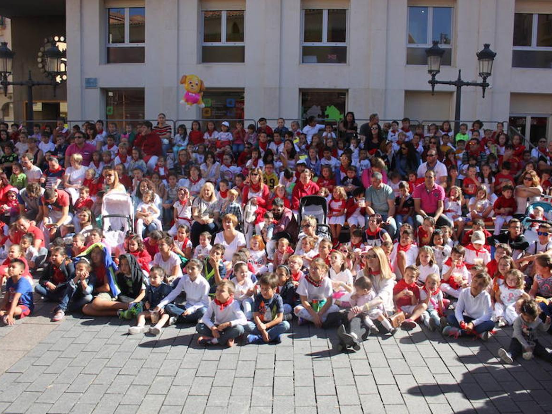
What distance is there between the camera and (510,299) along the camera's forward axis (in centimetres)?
736

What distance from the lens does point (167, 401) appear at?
17.1ft

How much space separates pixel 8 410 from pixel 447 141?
1066 centimetres

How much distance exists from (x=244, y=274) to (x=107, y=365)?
2.08 meters

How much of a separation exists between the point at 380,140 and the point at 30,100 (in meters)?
8.94

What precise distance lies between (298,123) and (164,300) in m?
8.66

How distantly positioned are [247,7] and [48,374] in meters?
13.5

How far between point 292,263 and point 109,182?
4.15 meters

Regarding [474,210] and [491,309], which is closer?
[491,309]

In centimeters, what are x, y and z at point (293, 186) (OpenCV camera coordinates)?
(34, -40, 1104)

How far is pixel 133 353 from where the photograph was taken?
6329 millimetres

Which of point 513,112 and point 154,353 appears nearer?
point 154,353

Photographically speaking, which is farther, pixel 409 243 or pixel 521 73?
pixel 521 73

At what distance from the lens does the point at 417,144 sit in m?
12.8

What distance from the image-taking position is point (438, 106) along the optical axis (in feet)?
56.4

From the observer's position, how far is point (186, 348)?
6490 millimetres

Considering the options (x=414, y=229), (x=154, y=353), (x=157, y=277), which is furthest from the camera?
(x=414, y=229)

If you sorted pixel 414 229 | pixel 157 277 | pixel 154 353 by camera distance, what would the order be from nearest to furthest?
pixel 154 353 → pixel 157 277 → pixel 414 229

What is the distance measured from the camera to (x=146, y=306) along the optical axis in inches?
292

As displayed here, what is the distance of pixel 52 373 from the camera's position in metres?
5.80

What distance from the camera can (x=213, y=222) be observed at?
9.95 metres

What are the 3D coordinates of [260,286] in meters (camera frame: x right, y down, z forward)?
(-0.19, 0.96, 7.00)

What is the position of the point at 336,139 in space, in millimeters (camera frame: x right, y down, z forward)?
(1379, -1540, 13215)
